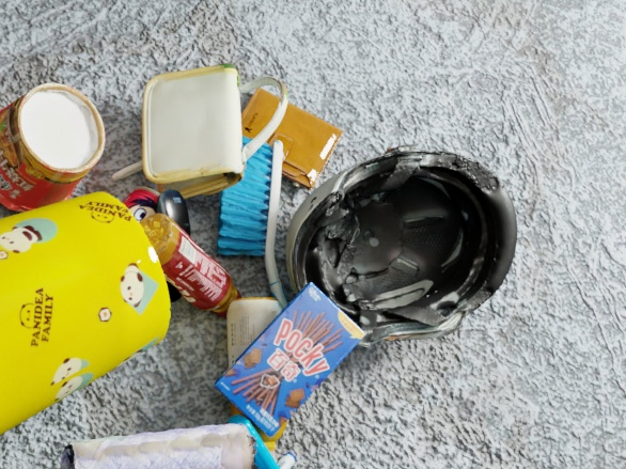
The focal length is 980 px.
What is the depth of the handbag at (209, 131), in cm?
119.1
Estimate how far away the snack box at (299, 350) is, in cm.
107.8
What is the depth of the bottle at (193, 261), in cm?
112.0
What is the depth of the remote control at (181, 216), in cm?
115.6
